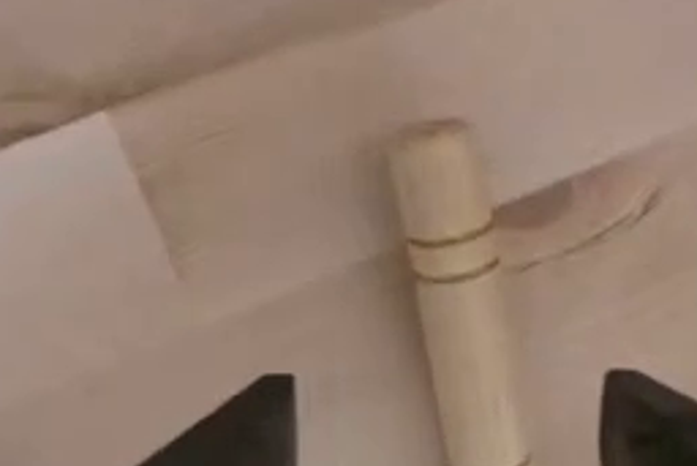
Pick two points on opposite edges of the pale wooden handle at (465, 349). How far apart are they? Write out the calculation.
Physical span ≈ 1.6 cm
Edges: (427, 357), (507, 341)
Span in the image = √((507 - 427)² + (357 - 341)²) = 82 px
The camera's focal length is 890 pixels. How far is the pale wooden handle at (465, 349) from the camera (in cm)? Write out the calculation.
Depth = focal length × physical span / span in the image = 890 × 1.6 / 82 = 17.4 cm
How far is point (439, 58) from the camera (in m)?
0.17
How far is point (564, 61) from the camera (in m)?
0.18
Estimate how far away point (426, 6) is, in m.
0.17
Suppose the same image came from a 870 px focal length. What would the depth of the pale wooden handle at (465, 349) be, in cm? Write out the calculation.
Depth = focal length × physical span / span in the image = 870 × 1.6 / 82 = 17.0 cm
